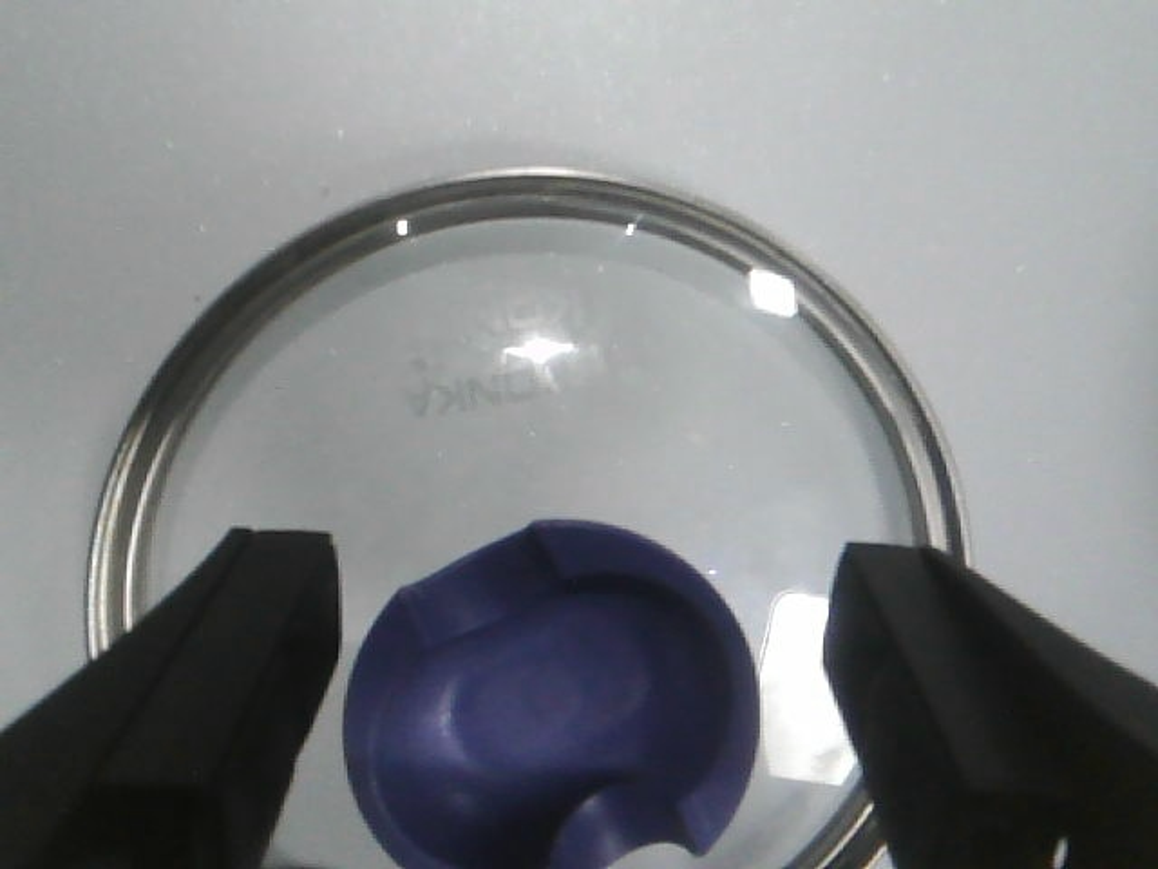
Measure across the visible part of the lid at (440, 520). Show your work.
True span ≈ 17.5 cm
Endpoints: (98, 520), (959, 520)
Apparent span = 959 − 98 = 861 px
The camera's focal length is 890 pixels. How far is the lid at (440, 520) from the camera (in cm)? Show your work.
Depth = focal length × true span ÷ apparent span = 890 × 17.5 ÷ 861 = 18.1 cm
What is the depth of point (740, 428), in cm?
18.7
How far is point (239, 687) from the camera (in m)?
0.079
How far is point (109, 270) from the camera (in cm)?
17.7
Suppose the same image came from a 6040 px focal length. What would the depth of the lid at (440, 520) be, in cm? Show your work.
Depth = focal length × true span ÷ apparent span = 6040 × 17.5 ÷ 861 = 122.8 cm
